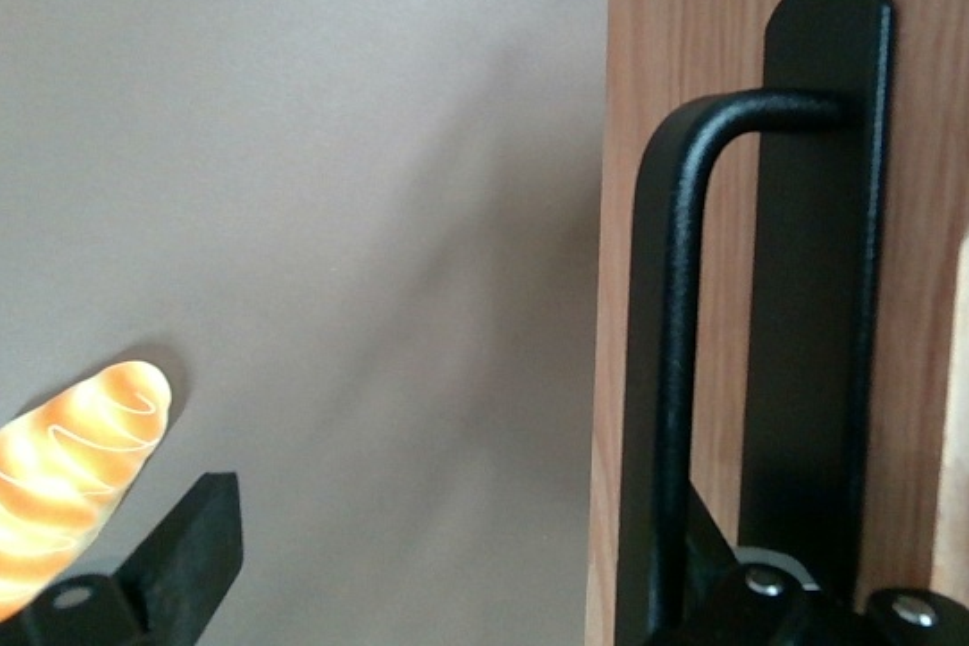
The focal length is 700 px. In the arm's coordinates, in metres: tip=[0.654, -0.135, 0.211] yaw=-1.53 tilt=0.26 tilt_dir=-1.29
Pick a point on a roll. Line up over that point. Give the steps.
Roll: pixel (56, 485)
Spot straight below the gripper: (367, 287)
Gap right in the picture ~ -0.142 m
Gap up in the picture ~ -0.077 m
Picture right, in the arm's axes = (cos(yaw), sin(yaw)) = (cos(-1.53), sin(-1.53)) = (0.041, -0.999)
Picture up, in the arm's axes = (-sin(yaw), cos(yaw)) = (0.999, 0.041)
Move = gap right * picture right + gap up * picture up = -0.142 * (0.041, -0.999) + (-0.077) * (0.999, 0.041) = (-0.083, 0.139) m
Goal = tip + move = (0.654, -0.135) + (-0.083, 0.139) = (0.571, 0.004) m
Distance to move = sqrt((-0.083)**2 + 0.139**2) = 0.162 m
Lined up before moving (within 0.02 m)? 0.162 >= 0.02, so no
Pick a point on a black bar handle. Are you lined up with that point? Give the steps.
Black bar handle: pixel (664, 324)
Spot straight below the gripper: (367, 287)
Gap right in the picture ~ 0.025 m
Gap up in the picture ~ 0.043 m (measured parallel to the ground, though from here the point appears below the landing spot)
Picture right, in the arm's axes = (cos(yaw), sin(yaw)) = (cos(-1.53), sin(-1.53)) = (0.041, -0.999)
Picture up, in the arm's axes = (-sin(yaw), cos(yaw)) = (0.999, 0.041)
Move = gap right * picture right + gap up * picture up = 0.025 * (0.041, -0.999) + 0.043 * (0.999, 0.041) = (0.044, -0.023) m
Goal = tip + move = (0.654, -0.135) + (0.044, -0.023) = (0.698, -0.158) m
Distance to move = sqrt(0.044**2 + (-0.023)**2) = 0.050 m
Lined up (within 0.02 m)? 0.050 >= 0.02, so no
